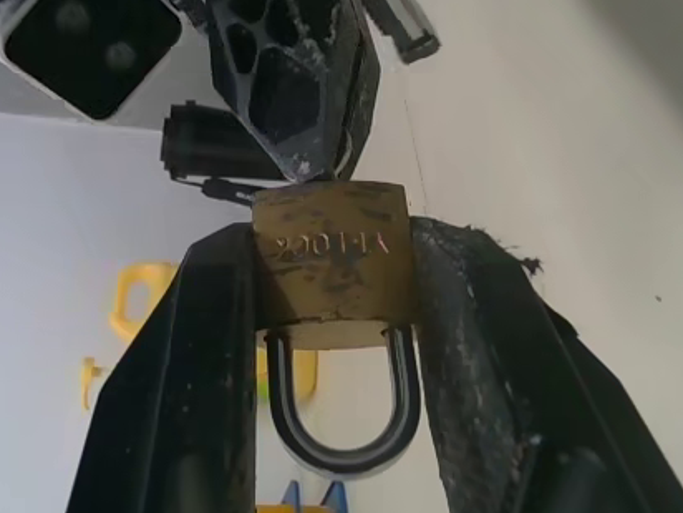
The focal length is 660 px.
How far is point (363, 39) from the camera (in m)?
0.125
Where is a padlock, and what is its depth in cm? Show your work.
Position in the image: (334, 244)
Opposite edges: (330, 183), (347, 475)
Size in the image = sqrt((347 - 330)^2 + (475 - 183)^2) = 292 px
Physical size ≈ 4.3 cm
Distance = focal length * physical size / size in the image = 660 * 4.3 / 292 = 9.7 cm
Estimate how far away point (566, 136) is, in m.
0.293
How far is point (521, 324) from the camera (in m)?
0.068
